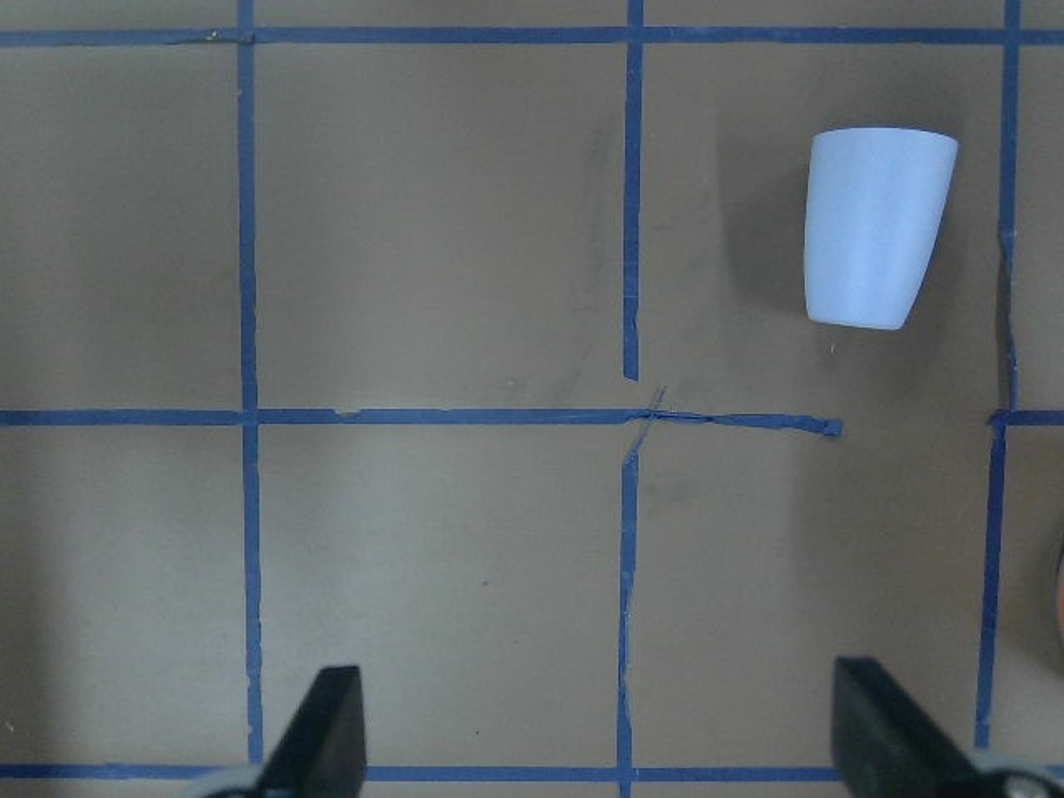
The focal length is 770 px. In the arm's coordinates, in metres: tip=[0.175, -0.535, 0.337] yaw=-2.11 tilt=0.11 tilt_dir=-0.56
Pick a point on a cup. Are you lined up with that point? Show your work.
Cup: pixel (876, 178)
Where the gripper would land: (555, 485)
Error right in the image ≈ 0.181 m
Error up in the image ≈ 0.175 m
Image right, in the arm's axes = (cos(yaw), sin(yaw)) = (cos(-2.11), sin(-2.11)) = (-0.513, -0.858)
Image up, in the arm's axes = (-sin(yaw), cos(yaw)) = (0.858, -0.513)
Move = error right × image right + error up × image up = 0.181 × (-0.513, -0.858) + 0.175 × (0.858, -0.513) = (0.057, -0.245) m
New position = tip + move = (0.175, -0.535) + (0.057, -0.245) = (0.232, -0.780) m
Length of the move = √(0.057² + (-0.245)²) = 0.252 m
Lined up (within 0.02 m)? 0.252 ≥ 0.02, so no
